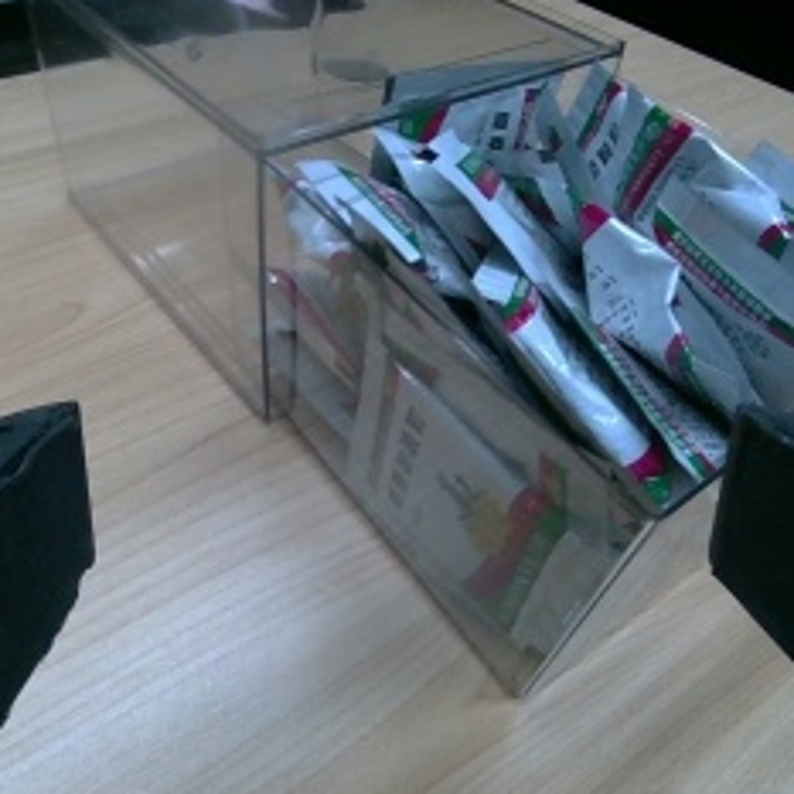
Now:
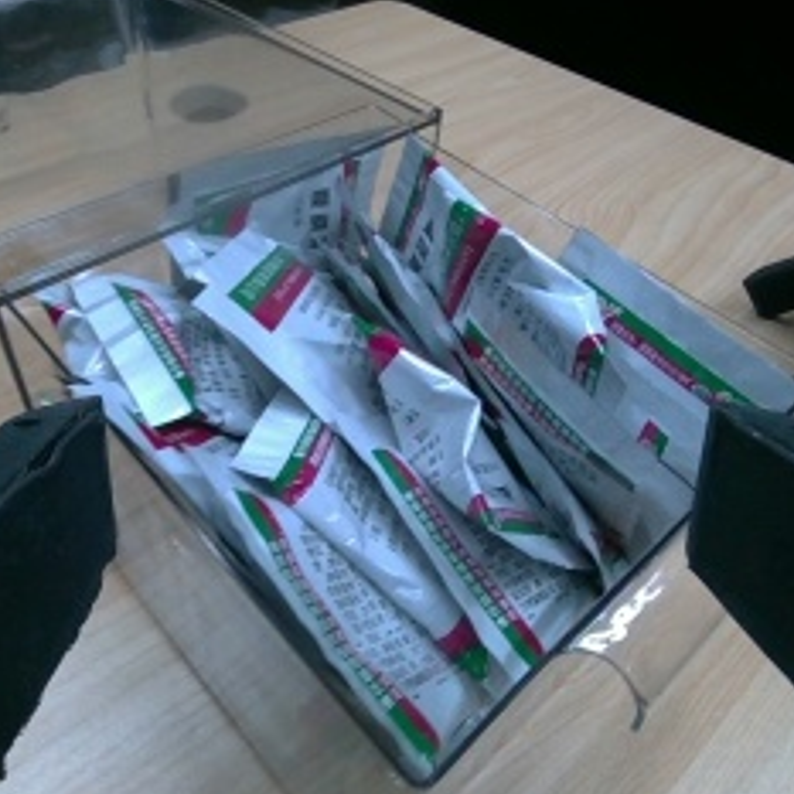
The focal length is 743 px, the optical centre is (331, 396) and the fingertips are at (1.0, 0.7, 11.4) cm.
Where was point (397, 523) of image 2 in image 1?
[594, 365]
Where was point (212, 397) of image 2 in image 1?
[429, 257]
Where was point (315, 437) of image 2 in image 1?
[527, 288]
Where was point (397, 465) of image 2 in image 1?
[591, 324]
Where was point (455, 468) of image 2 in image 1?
[654, 317]
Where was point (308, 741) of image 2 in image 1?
[510, 536]
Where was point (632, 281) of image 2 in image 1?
out of view
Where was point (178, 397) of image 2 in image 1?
[409, 247]
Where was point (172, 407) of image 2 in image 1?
[404, 254]
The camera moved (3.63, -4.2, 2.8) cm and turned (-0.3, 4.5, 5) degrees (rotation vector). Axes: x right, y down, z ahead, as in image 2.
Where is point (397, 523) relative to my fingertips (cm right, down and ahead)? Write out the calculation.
Same point in image 1: (594, 365)
Lens distortion: small
Without the rotation = (594, 365) rotated by (0.3, -4.5, -5) degrees = (526, 342)
Parallax in y = 342 - 523 = -181 px
Pixels from centre = 342 - 396 = -54 px
Depth = (focal length × move down - pixels from centre × move ahead) / parallax = (743 × (-4.2) - (-54) × 2.8) / (-181) = (-3120.6 - (-151.2)) / (-181) = -2969.4 / (-181) = 16.4 cm
Right of the camera = (x - centre x) × depth / focal length = (397 - 331) × 16.4 / 743 = 1.5 cm
Down from the camera = (y - centre y) × depth / focal length = (523 - 396) × 16.4 / 743 = 2.8 cm
From the fingertips = (right, down, depth) - fingertips = (1.5, 2.8, 16.4) - (1.0, 0.7, 11.4) = (0.5, 2.1, 5.0) cm
Between the fingers? no
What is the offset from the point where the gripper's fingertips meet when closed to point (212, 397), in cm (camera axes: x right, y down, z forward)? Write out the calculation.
Same point in image 1: (429, 257)
Lens distortion: small
Without the rotation = (429, 257) rotated by (0.3, -4.5, -5) degrees = (358, 248)
Parallax in y = 248 - 397 = -149 px
Pixels from centre = 248 - 396 = -148 px
Depth = (focal length × move down - pixels from centre × move ahead) / parallax = (743 × (-4.2) - (-148) × 2.8) / (-149) = (-3120.6 - (-414.4)) / (-149) = -2706.2 / (-149) = 18.2 cm
Right of the camera = (x - centre x) × depth / focal length = (212 - 331) × 18.2 / 743 = -2.9 cm
Down from the camera = (y - centre y) × depth / focal length = (397 - 396) × 18.2 / 743 = 0.0 cm
From the fingertips = (right, down, depth) - fingertips = (-2.9, 0.0, 18.2) - (1.0, 0.7, 11.4) = (-3.9, -0.7, 6.8) cm
Between the fingers? no
